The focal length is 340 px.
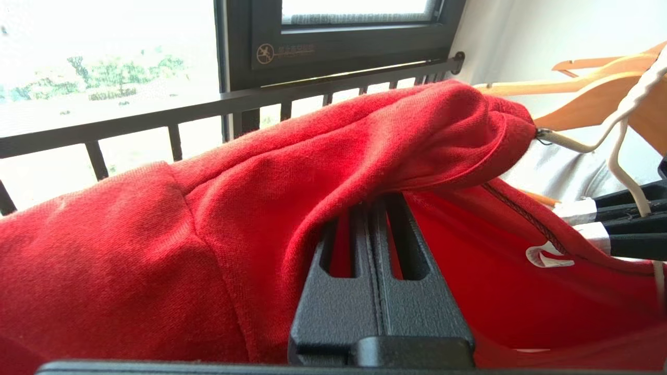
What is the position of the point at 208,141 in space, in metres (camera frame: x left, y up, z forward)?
(0.263, 0.103, 0.714)

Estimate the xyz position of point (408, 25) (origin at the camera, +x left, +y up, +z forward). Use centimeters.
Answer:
(-20.9, 46.2, 94.5)

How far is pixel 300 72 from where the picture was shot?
2.587 ft

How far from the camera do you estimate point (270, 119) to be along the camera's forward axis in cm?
78.2

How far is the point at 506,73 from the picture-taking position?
1117 millimetres

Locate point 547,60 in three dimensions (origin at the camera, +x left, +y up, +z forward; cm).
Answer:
(-64.4, 39.4, 101.6)

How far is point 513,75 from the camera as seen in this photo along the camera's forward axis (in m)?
1.094

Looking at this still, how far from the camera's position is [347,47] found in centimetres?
83.2

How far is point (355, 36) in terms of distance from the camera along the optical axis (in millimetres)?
830

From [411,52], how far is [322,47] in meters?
0.354

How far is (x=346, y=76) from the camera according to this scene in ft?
2.871

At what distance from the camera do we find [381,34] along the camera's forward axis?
0.882 metres

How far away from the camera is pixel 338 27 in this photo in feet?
2.613
